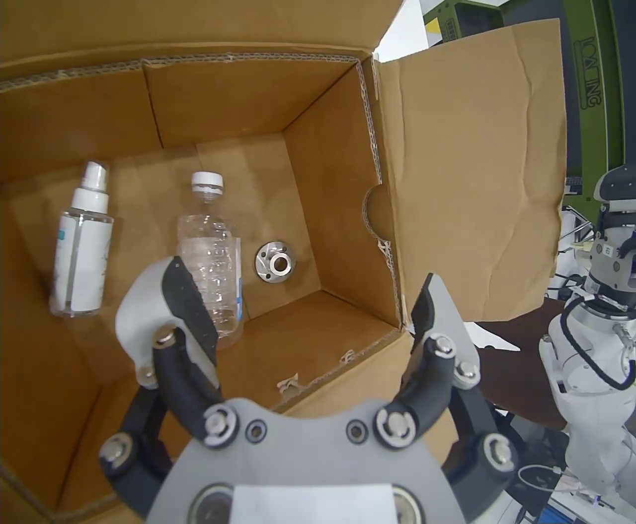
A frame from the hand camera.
range to the spray bottle near (82, 248): 19.5 cm
the small metal flange near (274, 262) camera distance: 31.8 cm
true distance the spray bottle near (82, 248) to the small metal flange near (274, 262): 19.5 cm
point (215, 160) z-depth: 27.1 cm
